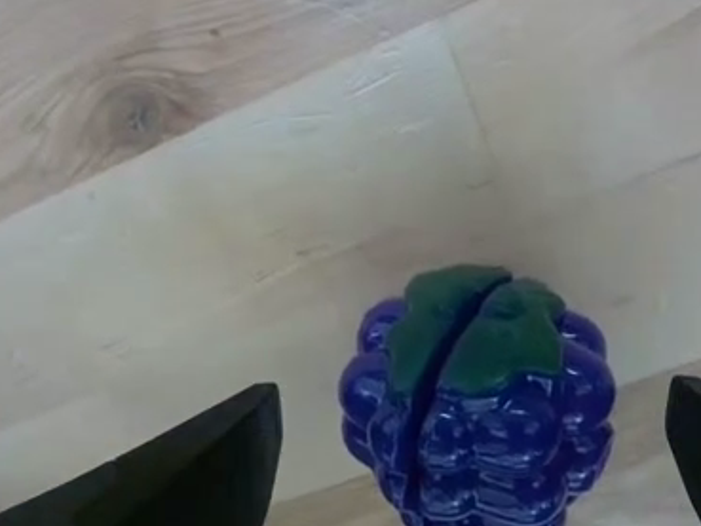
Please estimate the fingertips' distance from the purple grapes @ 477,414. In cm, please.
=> 1.4 centimeters
